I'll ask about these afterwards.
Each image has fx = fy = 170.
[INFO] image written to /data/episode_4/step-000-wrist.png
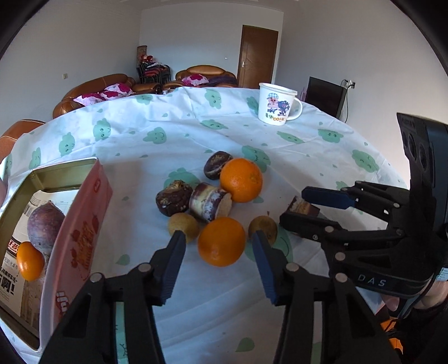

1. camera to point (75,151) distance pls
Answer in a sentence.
Looking through the camera, point (75,151) is about 25 centimetres away.
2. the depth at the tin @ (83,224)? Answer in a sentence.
The z-distance from the camera to the tin @ (83,224) is 11 centimetres.
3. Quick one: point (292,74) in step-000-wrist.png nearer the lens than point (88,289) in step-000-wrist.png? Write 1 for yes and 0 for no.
0
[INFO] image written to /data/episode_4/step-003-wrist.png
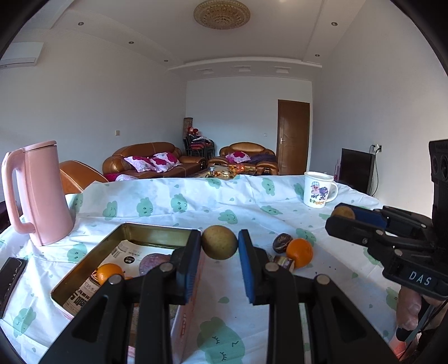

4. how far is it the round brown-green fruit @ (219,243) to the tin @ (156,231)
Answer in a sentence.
Measured in 3D, the distance from the round brown-green fruit @ (219,243) to the tin @ (156,231) is 19 centimetres.
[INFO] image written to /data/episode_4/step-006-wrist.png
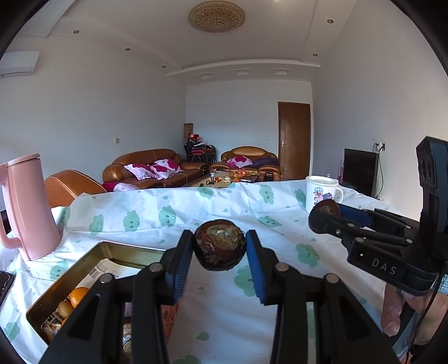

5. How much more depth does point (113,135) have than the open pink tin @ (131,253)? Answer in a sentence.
With the open pink tin @ (131,253) set to zero depth, point (113,135) sits at 215 centimetres.
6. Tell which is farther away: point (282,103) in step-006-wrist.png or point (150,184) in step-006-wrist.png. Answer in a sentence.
Ranking point (282,103) in step-006-wrist.png and point (150,184) in step-006-wrist.png by depth, the farther comes out as point (282,103) in step-006-wrist.png.
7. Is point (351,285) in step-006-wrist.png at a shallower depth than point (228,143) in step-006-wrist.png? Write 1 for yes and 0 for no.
1
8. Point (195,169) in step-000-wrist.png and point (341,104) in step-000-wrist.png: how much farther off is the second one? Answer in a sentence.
The camera's distance to point (341,104) in step-000-wrist.png is greater than its distance to point (195,169) in step-000-wrist.png by 88 centimetres.
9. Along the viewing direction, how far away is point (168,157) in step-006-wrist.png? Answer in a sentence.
Point (168,157) in step-006-wrist.png sits 348 centimetres from the camera.
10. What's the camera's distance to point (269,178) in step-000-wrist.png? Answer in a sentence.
From the lens, point (269,178) in step-000-wrist.png is about 22 centimetres away.
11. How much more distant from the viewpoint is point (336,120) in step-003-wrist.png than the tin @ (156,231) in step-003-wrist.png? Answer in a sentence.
How much farther point (336,120) in step-003-wrist.png is than the tin @ (156,231) in step-003-wrist.png from the camera: 213 centimetres.
